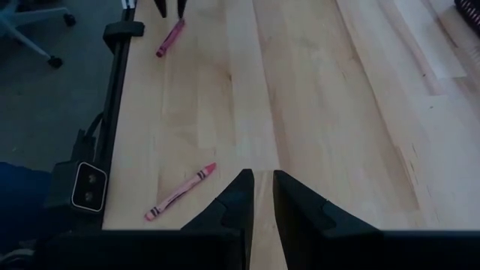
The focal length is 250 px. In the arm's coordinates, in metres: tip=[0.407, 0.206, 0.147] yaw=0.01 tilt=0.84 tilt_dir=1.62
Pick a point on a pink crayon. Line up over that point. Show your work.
Pink crayon: at (202, 175)
Spot straight below the gripper: (259, 226)
Offset right in the picture ~ -0.061 m
Offset up in the picture ~ 0.055 m
Picture right, in the arm's axes = (cos(yaw), sin(yaw)) = (cos(0.01), sin(0.01)) = (1.000, 0.010)
Picture up, in the arm's axes = (-sin(yaw), cos(yaw)) = (-0.010, 1.000)
Move = offset right * picture right + offset up * picture up = -0.061 * (1.000, 0.010) + 0.055 * (-0.010, 1.000) = (-0.062, 0.054) m
New position = tip + move = (0.407, 0.206) + (-0.062, 0.054) = (0.345, 0.260) m
Length of the move = sqrt((-0.062)**2 + 0.054**2) = 0.082 m
Lined up already (within 0.02 m)? 0.082 >= 0.02, so no
